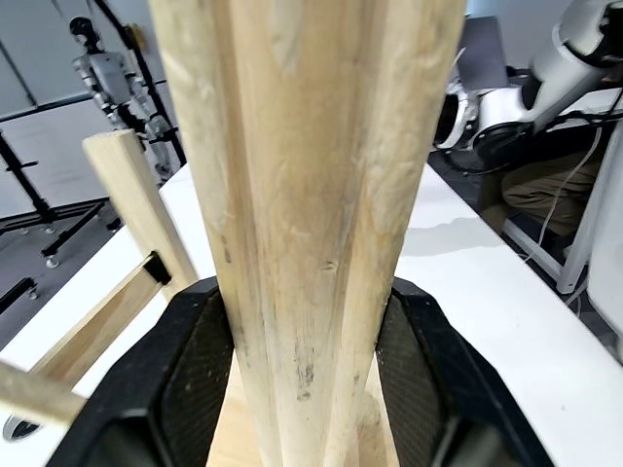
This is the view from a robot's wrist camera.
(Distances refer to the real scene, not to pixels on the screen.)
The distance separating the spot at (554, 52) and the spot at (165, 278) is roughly 16.6 inches.
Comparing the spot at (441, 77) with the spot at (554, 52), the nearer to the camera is the spot at (441, 77).
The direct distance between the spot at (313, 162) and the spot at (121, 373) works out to 2.0 inches.
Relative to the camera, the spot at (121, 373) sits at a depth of 2.1 inches.
